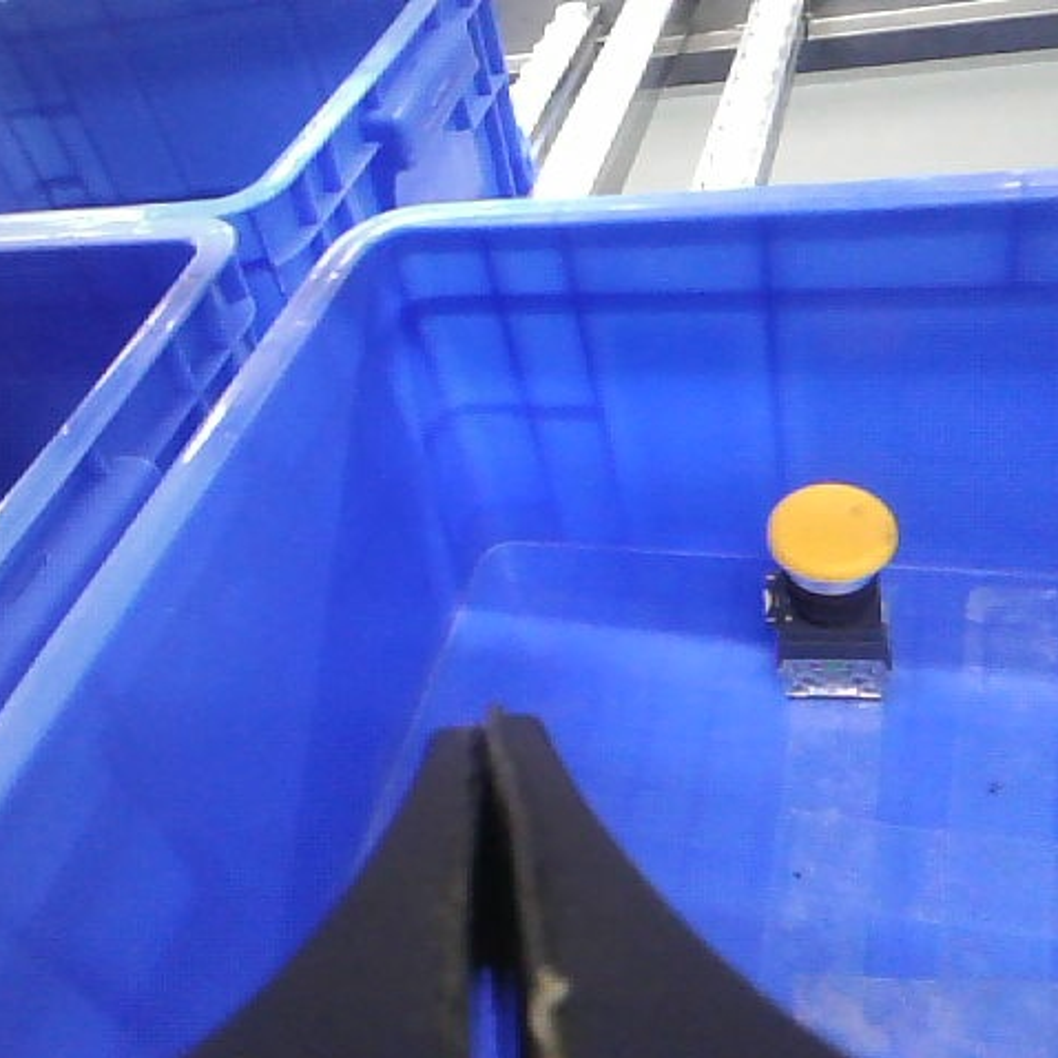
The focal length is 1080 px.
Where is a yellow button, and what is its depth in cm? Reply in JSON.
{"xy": [831, 532], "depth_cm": 32.7}
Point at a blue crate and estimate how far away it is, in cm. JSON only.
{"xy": [71, 348], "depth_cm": 45.2}
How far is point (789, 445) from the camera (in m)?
0.376
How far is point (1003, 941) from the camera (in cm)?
30.7
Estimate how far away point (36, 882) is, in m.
0.245
